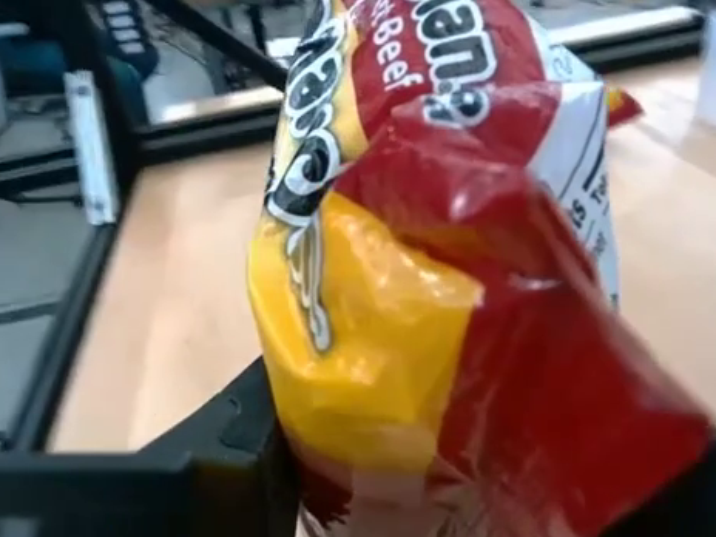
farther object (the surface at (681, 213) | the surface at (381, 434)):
surface at (681, 213)
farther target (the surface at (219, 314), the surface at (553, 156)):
surface at (219, 314)
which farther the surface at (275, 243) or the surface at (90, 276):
surface at (90, 276)
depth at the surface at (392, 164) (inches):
2.6
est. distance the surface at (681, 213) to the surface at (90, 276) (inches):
17.2
